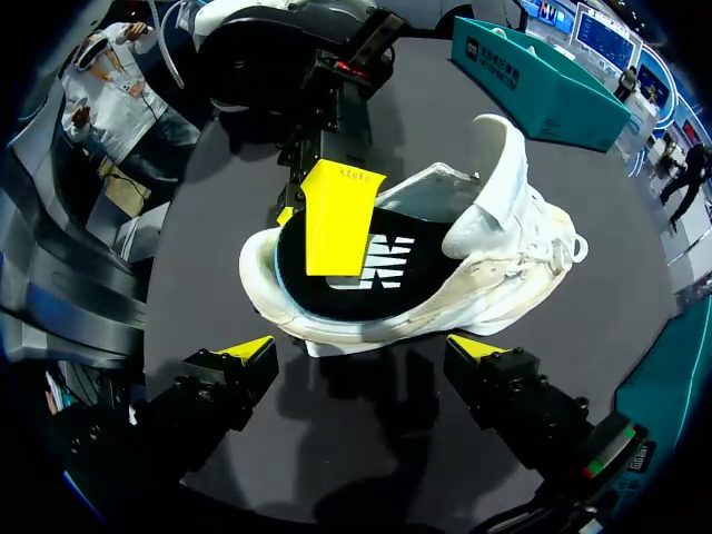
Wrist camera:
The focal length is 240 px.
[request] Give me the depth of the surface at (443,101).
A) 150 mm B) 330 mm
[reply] B
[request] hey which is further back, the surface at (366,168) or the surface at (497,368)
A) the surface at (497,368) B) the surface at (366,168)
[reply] B
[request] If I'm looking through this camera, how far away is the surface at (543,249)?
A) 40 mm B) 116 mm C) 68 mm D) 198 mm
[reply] B
